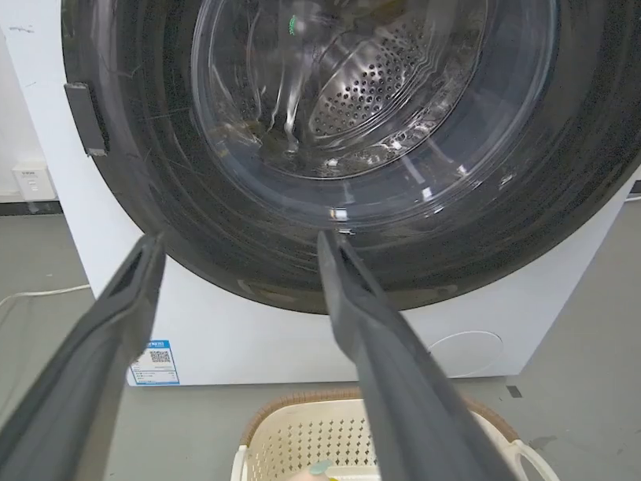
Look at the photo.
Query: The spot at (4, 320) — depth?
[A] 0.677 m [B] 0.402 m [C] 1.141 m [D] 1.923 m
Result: [A]
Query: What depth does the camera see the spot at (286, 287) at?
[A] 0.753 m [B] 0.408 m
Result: [B]
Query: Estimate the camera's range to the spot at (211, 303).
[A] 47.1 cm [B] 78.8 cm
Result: [A]
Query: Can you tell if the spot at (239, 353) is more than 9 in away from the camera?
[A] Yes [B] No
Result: [A]
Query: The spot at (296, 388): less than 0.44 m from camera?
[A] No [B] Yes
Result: [A]
